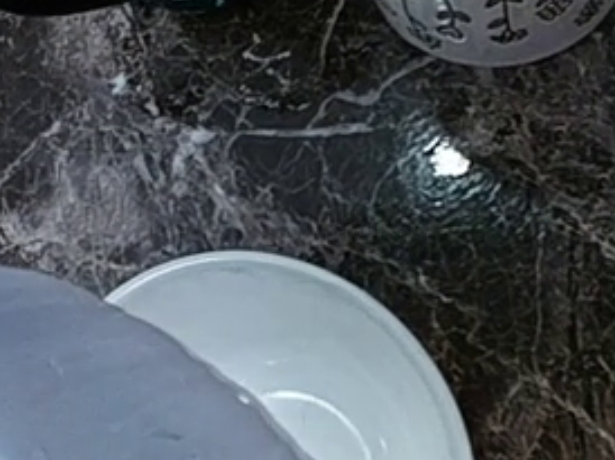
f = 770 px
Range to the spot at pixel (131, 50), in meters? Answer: 0.279 meters
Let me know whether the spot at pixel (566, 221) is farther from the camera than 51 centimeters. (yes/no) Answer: no
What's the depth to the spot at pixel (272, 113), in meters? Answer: 0.253 meters
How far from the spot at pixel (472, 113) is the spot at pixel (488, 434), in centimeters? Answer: 9.7 centimeters
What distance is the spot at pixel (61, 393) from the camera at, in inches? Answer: 2.5 inches
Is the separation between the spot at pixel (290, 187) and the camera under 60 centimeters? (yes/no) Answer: yes
